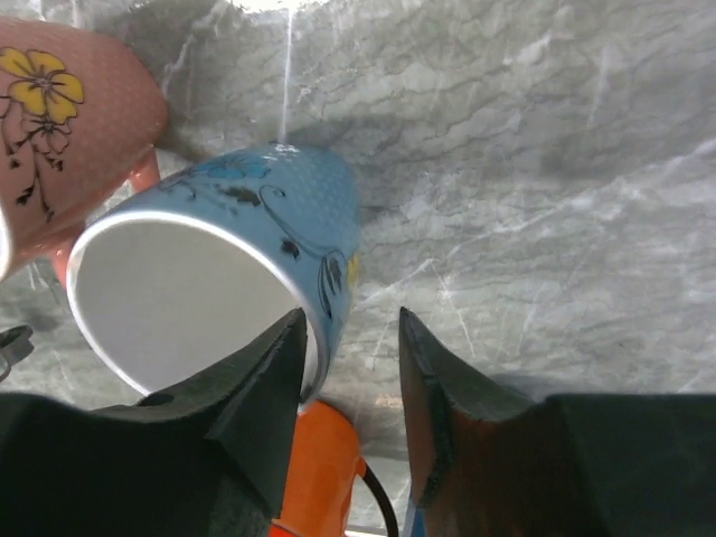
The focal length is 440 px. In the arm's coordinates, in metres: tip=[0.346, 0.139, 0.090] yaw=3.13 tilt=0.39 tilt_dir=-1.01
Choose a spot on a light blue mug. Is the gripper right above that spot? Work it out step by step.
Light blue mug: pixel (247, 237)
Where the gripper would land: (391, 223)
Offset right in the image ≈ -0.019 m
Offset up in the image ≈ 0.041 m (as if seen from straight overhead; perspective puts the point's pixel below the landing spot)
Image right, in the arm's axes = (cos(yaw), sin(yaw)) = (cos(3.13), sin(3.13)) = (-1.000, 0.012)
Image up, in the arm's axes = (-sin(yaw), cos(yaw)) = (-0.012, -1.000)
Move = offset right × image right + offset up × image up = -0.019 × (-1.000, 0.012) + 0.041 × (-0.012, -1.000) = (0.019, -0.041) m
New position = tip + move = (0.346, 0.139) + (0.019, -0.041) = (0.365, 0.098) m
Length of the move = √(0.019² + (-0.041)²) = 0.045 m
Lined up (within 0.02 m)? 0.045 ≥ 0.02, so no
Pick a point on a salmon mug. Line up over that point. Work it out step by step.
Salmon mug: pixel (83, 109)
Where the gripper would land: (391, 223)
Offset right in the image ≈ -0.093 m
Offset up in the image ≈ 0.063 m
Image right, in the arm's axes = (cos(yaw), sin(yaw)) = (cos(3.13), sin(3.13)) = (-1.000, 0.012)
Image up, in the arm's axes = (-sin(yaw), cos(yaw)) = (-0.012, -1.000)
Move = offset right × image right + offset up × image up = -0.093 × (-1.000, 0.012) + 0.063 × (-0.012, -1.000) = (0.092, -0.064) m
New position = tip + move = (0.346, 0.139) + (0.092, -0.064) = (0.438, 0.075) m
Length of the move = √(0.092² + (-0.064)²) = 0.112 m
Lined up already (within 0.02 m)? 0.112 ≥ 0.02, so no
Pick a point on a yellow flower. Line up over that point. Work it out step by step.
Yellow flower: pixel (46, 90)
Where the gripper would land: (391, 223)
Offset right in the image ≈ -0.095 m
Offset up in the image ≈ 0.071 m
Image right, in the arm's axes = (cos(yaw), sin(yaw)) = (cos(3.13), sin(3.13)) = (-1.000, 0.012)
Image up, in the arm's axes = (-sin(yaw), cos(yaw)) = (-0.012, -1.000)
Move = offset right × image right + offset up × image up = -0.095 × (-1.000, 0.012) + 0.071 × (-0.012, -1.000) = (0.094, -0.072) m
New position = tip + move = (0.346, 0.139) + (0.094, -0.072) = (0.440, 0.067) m
Length of the move = √(0.094² + (-0.072)²) = 0.118 m
Lined up already (within 0.02 m)? 0.118 ≥ 0.02, so no
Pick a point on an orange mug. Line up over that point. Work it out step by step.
Orange mug: pixel (327, 461)
Where the gripper would land: (391, 223)
Offset right in the image ≈ -0.028 m
Offset up in the image ≈ -0.141 m
Image right, in the arm's axes = (cos(yaw), sin(yaw)) = (cos(3.13), sin(3.13)) = (-1.000, 0.012)
Image up, in the arm's axes = (-sin(yaw), cos(yaw)) = (-0.012, -1.000)
Move = offset right × image right + offset up × image up = -0.028 × (-1.000, 0.012) + (-0.141) × (-0.012, -1.000) = (0.030, 0.141) m
New position = tip + move = (0.346, 0.139) + (0.030, 0.141) = (0.376, 0.280) m
Length of the move = √(0.030² + 0.141²) = 0.144 m
Lined up already (within 0.02 m)? 0.144 ≥ 0.02, so no
